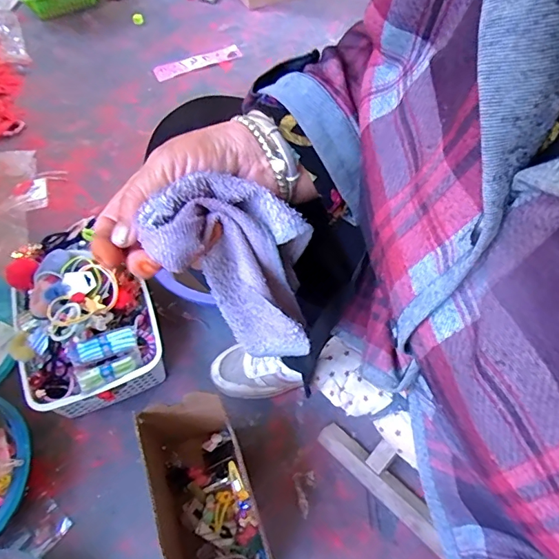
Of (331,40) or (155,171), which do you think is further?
(331,40)

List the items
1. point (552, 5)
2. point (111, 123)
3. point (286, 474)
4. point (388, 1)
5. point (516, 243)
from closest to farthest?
point (552, 5) → point (516, 243) → point (388, 1) → point (286, 474) → point (111, 123)

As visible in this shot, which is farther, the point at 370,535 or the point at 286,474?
the point at 286,474

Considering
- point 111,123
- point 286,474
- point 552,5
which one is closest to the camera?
point 552,5

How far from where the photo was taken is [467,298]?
17.8 centimetres

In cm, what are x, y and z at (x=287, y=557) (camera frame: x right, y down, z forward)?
(0.9, 35.6, 60.3)

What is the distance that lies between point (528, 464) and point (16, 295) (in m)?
0.749

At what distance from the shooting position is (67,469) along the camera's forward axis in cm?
67.3

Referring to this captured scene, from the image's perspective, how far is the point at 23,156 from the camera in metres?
1.071

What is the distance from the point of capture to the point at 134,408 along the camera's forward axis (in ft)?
2.357

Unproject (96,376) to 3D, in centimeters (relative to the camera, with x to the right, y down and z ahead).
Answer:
(-24.7, 13.1, 62.3)

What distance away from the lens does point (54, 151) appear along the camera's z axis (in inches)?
41.99

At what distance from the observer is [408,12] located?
21.4 centimetres

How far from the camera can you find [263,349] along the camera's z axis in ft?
1.029

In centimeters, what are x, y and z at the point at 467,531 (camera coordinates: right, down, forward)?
(11.9, 15.9, 29.9)

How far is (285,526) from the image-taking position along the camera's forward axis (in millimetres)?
621

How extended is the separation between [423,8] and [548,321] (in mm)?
151

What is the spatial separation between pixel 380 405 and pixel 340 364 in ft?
0.174

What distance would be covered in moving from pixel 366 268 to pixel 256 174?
0.435 feet

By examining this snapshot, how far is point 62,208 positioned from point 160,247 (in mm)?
842

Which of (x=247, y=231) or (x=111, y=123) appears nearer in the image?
(x=247, y=231)

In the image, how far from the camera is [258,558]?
59.3cm

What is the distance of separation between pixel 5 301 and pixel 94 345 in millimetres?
320
